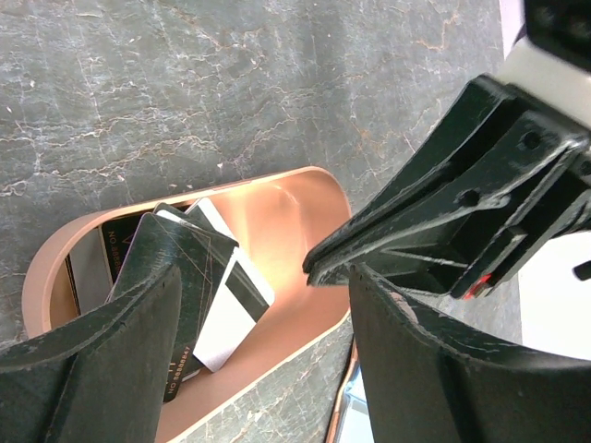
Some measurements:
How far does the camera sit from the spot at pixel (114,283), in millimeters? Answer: approximately 174 millimeters
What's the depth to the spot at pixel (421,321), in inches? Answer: approximately 3.6 inches
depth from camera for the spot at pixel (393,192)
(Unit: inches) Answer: approximately 7.7 inches
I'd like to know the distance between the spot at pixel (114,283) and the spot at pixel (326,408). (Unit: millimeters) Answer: approximately 207 millimeters
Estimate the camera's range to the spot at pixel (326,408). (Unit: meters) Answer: approximately 0.309 meters
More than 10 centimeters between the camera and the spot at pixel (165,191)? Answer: yes
